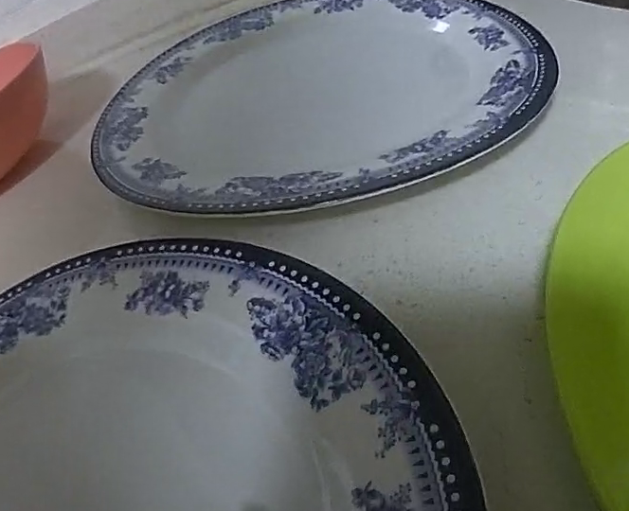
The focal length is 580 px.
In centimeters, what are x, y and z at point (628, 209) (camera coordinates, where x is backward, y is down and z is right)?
(-15.8, -1.8, 9.3)

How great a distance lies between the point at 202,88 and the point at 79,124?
0.077m

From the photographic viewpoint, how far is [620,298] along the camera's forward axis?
0.138m

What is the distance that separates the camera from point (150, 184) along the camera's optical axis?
0.229m

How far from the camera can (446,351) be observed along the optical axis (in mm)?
154

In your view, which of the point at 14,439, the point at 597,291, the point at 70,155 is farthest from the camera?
the point at 70,155

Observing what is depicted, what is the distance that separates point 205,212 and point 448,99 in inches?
4.61

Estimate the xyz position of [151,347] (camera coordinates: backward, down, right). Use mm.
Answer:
(-171, 27, -50)

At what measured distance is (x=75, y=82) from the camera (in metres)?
0.370

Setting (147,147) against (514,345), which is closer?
(514,345)

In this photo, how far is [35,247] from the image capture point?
238 mm

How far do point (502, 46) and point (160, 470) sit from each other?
234 millimetres

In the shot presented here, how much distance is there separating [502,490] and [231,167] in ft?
0.549

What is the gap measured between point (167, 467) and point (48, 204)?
6.57 inches

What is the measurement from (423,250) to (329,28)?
0.633 ft

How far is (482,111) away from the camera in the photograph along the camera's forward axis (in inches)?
8.73

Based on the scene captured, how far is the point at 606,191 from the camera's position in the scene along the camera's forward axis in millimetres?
162

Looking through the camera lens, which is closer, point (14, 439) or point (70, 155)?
point (14, 439)

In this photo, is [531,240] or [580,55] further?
[580,55]

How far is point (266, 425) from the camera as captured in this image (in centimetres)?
14.3

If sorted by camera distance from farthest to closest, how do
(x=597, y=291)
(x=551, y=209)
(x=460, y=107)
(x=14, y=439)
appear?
(x=460, y=107), (x=551, y=209), (x=14, y=439), (x=597, y=291)

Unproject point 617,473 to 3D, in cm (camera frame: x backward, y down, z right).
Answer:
(-10.2, 4.3, 6.2)

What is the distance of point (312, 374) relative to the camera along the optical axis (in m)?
0.146
